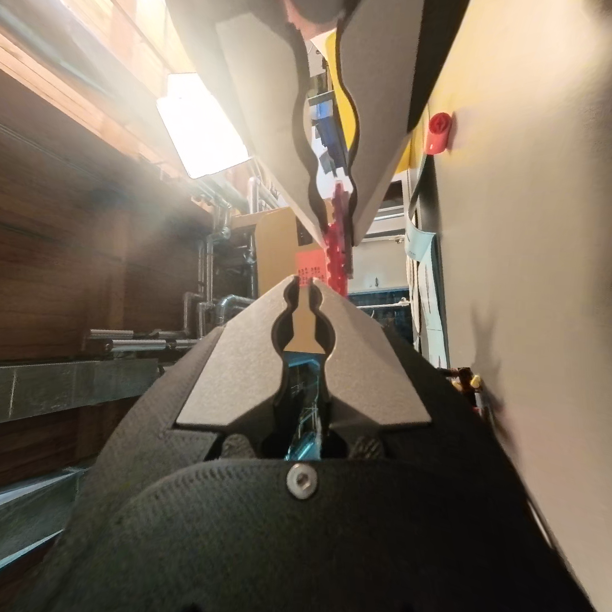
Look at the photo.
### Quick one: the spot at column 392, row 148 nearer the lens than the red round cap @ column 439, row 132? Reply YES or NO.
YES.

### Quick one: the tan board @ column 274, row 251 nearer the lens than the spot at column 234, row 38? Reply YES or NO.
NO.

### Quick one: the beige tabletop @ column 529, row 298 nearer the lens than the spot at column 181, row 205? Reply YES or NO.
YES.

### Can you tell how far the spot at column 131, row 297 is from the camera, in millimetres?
2606 mm, roughly.

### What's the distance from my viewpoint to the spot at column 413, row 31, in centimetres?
8.1 cm or so.

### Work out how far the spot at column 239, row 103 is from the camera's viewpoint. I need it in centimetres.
It's about 10.1 cm away.

